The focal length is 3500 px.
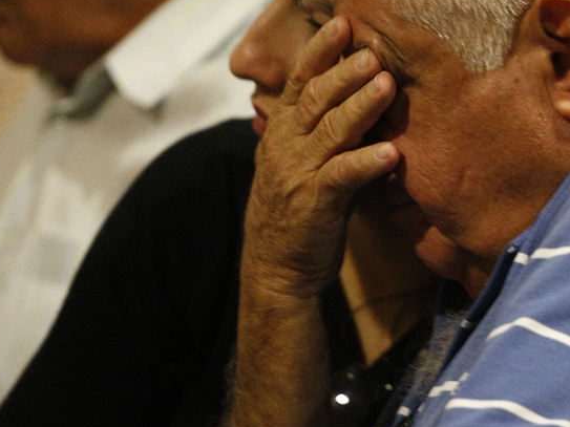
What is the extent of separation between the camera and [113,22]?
4954 millimetres

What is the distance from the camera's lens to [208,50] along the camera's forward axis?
463cm

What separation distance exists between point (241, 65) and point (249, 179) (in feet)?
1.09

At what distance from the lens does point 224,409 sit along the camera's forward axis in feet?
12.2

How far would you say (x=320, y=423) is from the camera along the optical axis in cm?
327

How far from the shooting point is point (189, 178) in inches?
156

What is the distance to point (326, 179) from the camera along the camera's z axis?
10.2 feet

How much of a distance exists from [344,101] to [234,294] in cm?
82

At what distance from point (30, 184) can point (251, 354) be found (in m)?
1.77

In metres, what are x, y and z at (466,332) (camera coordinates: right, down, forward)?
(0.15, 0.10, 2.92)

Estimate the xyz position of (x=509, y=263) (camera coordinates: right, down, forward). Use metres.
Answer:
(0.18, 0.04, 2.85)

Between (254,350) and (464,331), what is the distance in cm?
42

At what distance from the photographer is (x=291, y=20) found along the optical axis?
3595mm

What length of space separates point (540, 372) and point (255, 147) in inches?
61.7

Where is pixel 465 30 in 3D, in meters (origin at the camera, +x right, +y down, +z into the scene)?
(0.15, -0.15, 2.93)

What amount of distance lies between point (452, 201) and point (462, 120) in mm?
79

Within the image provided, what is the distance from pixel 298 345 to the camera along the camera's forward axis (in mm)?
3252

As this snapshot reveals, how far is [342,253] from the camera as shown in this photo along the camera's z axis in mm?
3247
